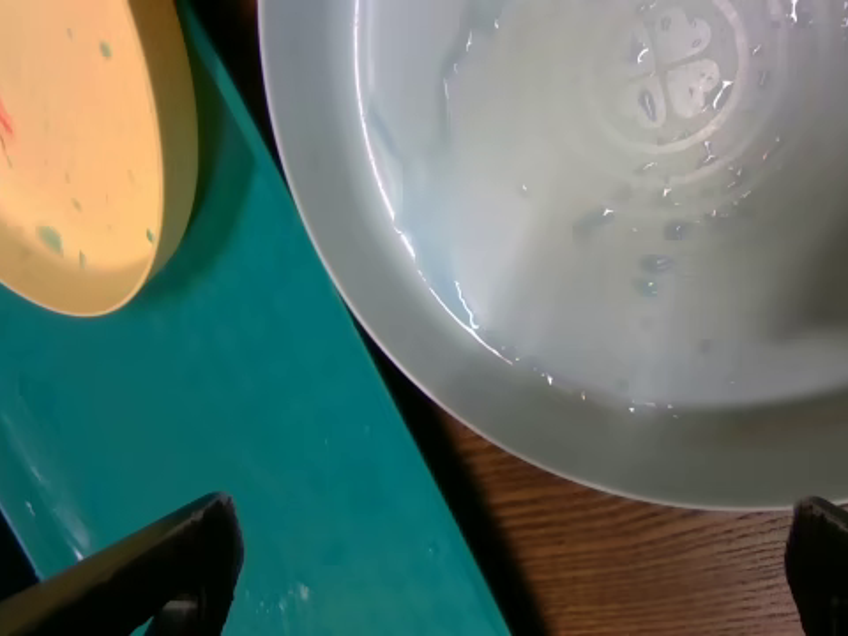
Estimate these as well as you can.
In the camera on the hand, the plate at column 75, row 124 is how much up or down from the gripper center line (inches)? 1.9 inches up
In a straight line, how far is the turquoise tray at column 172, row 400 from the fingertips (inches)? 7.8 inches
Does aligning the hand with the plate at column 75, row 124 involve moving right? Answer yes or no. no
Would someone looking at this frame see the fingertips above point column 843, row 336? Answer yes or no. no
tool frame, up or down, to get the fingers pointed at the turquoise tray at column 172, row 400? down
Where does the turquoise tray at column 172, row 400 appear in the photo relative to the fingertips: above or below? above
